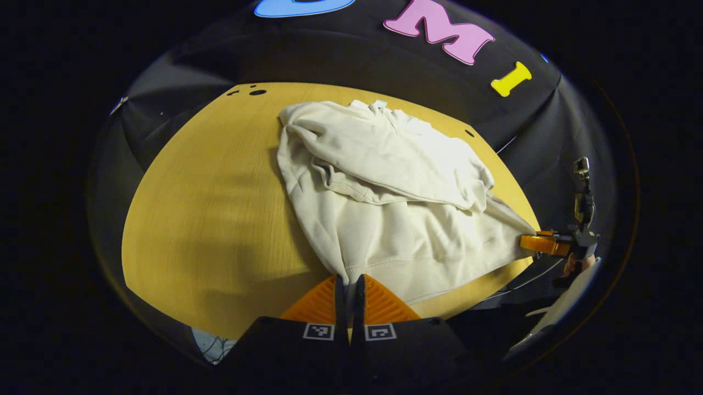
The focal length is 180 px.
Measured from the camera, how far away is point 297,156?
23.8cm

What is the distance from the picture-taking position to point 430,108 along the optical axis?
0.574 m

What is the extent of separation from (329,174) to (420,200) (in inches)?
4.88

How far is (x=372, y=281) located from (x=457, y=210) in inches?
8.05

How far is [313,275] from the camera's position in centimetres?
17.0

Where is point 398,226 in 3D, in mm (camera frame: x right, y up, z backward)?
(55, -32, -196)

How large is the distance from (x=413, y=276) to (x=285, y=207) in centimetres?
17.7

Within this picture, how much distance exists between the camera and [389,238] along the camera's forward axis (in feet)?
0.619

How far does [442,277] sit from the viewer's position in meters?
0.172

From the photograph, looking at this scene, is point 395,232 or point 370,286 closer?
point 370,286

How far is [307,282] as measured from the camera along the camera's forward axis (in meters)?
0.164

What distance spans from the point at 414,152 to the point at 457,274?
22.3cm

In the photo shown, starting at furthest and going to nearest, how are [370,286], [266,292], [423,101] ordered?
1. [423,101]
2. [266,292]
3. [370,286]

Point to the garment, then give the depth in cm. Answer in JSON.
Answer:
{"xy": [385, 186], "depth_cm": 21.1}

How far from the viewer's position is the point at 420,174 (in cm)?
24.4

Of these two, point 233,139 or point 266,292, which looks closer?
point 266,292

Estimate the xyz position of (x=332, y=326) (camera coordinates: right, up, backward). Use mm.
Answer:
(-9, -70, -65)

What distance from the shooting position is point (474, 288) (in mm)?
190
